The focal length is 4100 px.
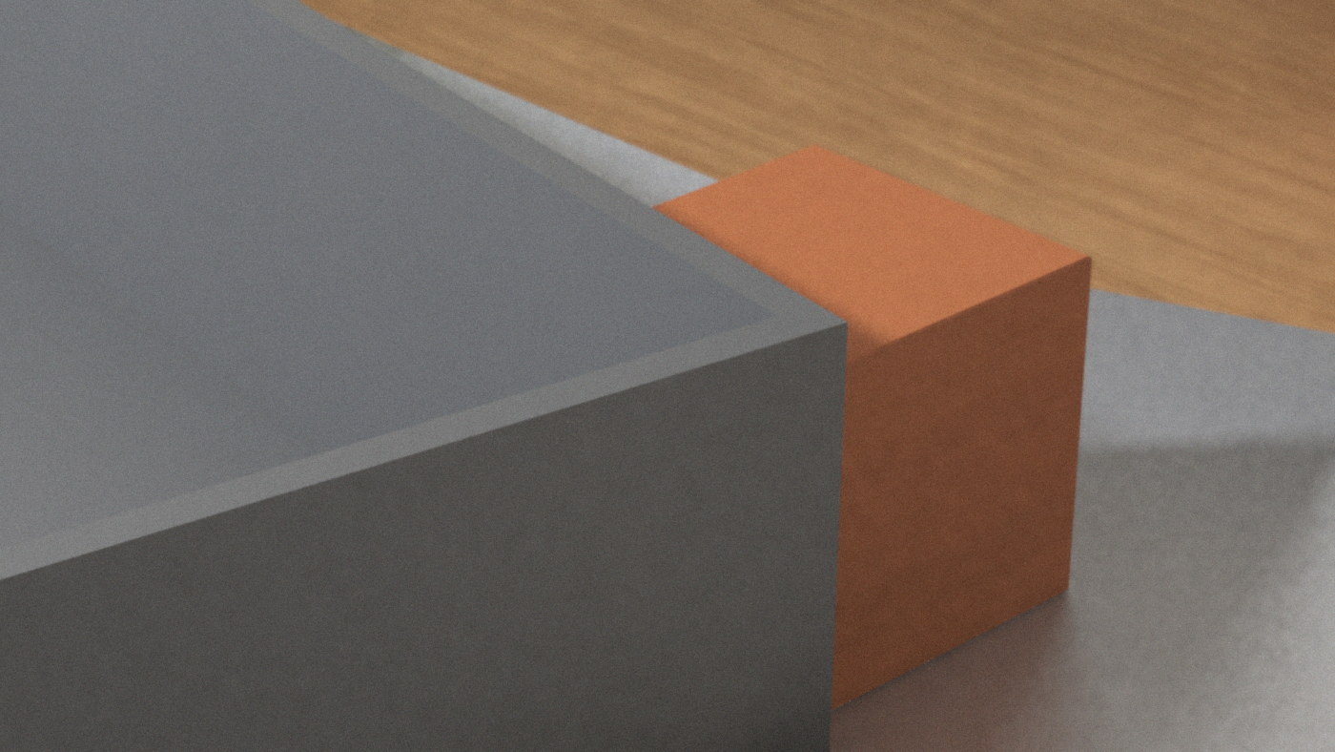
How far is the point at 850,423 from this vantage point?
0.593 m

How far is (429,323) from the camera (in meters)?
0.642

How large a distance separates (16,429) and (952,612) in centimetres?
16.5

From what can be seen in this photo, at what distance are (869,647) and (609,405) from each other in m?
0.091

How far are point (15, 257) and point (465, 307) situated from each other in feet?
0.473

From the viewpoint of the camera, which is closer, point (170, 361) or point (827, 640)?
point (827, 640)

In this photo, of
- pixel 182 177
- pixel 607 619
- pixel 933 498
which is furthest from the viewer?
pixel 182 177

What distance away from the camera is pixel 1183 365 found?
28.40 inches

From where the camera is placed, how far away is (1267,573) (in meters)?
0.654

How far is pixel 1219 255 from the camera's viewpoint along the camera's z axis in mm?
2249

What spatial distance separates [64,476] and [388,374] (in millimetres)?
58

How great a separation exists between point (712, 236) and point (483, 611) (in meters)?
0.105

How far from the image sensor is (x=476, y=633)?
1.775 feet

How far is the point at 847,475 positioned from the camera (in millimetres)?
596

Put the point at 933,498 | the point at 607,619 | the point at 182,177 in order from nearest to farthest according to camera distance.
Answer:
1. the point at 607,619
2. the point at 933,498
3. the point at 182,177

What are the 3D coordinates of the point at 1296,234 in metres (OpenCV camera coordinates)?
(0.349, -0.079, 2.276)

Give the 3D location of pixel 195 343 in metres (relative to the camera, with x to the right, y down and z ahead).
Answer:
(-0.082, -0.006, 0.710)

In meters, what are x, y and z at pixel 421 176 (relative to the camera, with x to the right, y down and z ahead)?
(-0.038, -0.031, 0.632)

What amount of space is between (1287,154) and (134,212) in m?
1.724

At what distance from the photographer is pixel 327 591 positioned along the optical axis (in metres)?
0.523

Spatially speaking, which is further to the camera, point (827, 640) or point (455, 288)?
point (455, 288)

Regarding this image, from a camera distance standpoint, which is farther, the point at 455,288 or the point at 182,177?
the point at 182,177

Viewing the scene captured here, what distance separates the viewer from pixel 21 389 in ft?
2.288
